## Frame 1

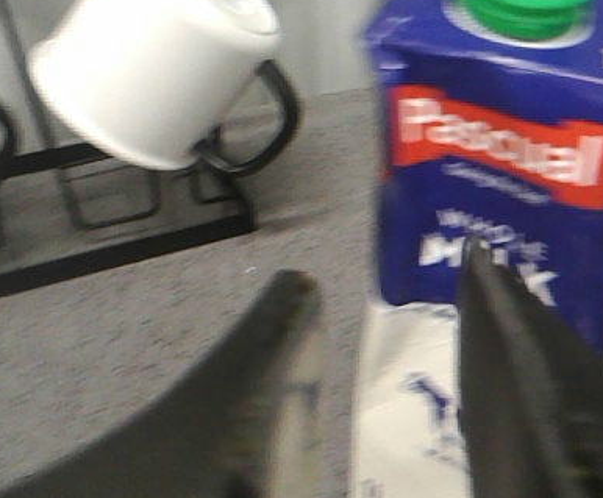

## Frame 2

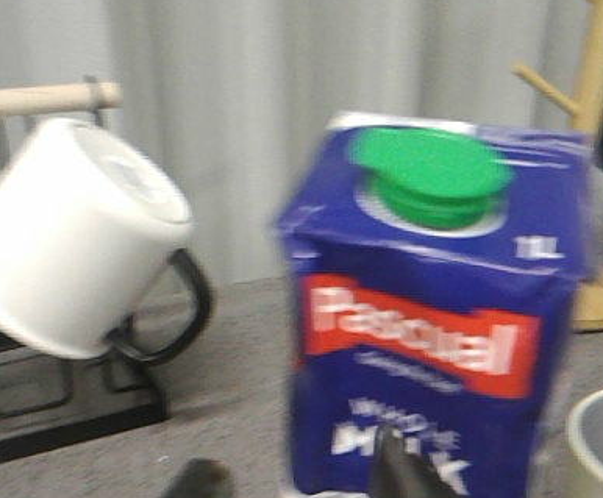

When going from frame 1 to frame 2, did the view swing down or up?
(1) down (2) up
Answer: 2
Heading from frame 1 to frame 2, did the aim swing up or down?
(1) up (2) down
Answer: 1
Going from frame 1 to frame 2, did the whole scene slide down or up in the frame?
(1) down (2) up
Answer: 1
